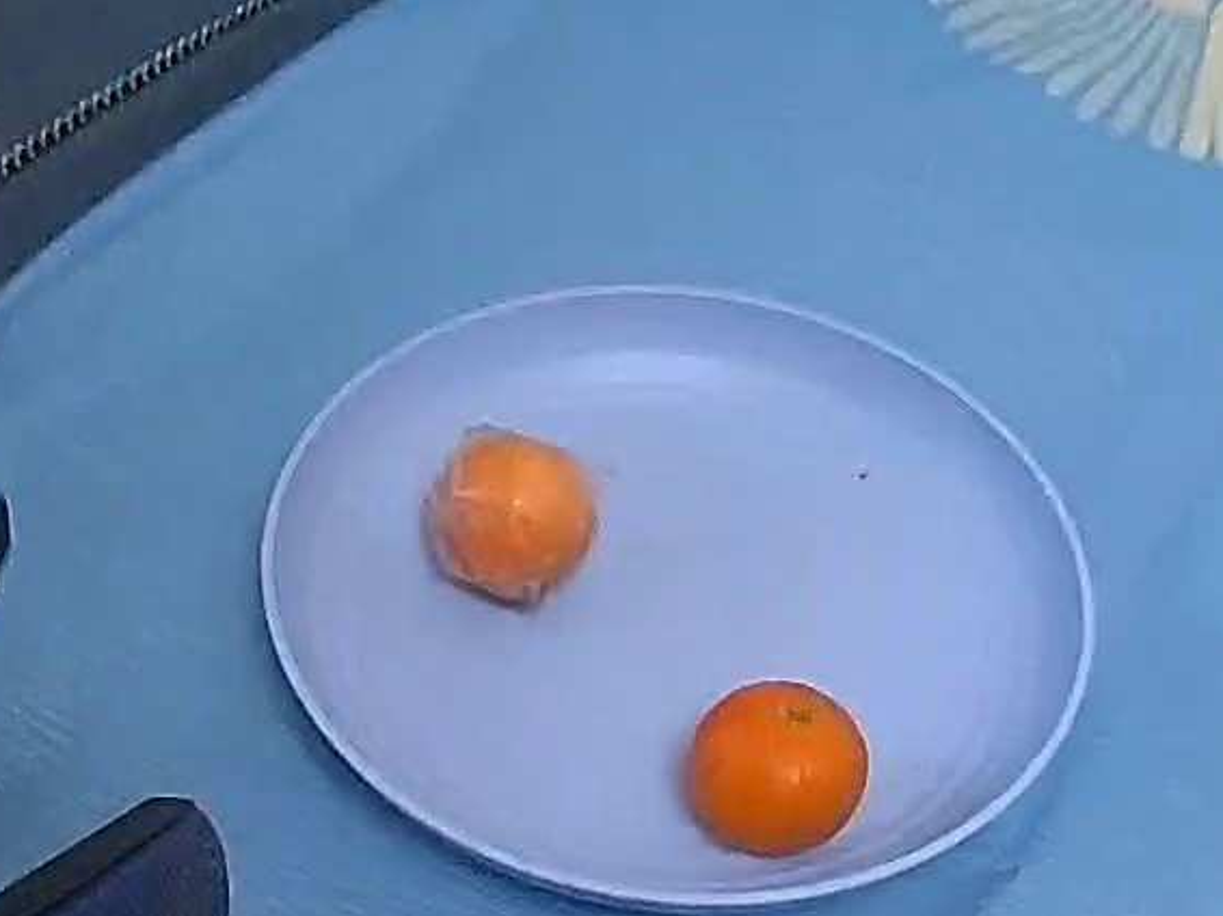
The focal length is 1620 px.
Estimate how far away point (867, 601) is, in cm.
40.8
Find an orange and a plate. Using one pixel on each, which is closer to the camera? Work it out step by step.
Orange: at (783, 765), depth: about 34.1 cm
Plate: at (807, 502), depth: about 43.1 cm
Compare the depths: 34.1 < 43.1
Answer: orange
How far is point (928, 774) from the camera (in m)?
0.36
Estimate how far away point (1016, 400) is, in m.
0.48
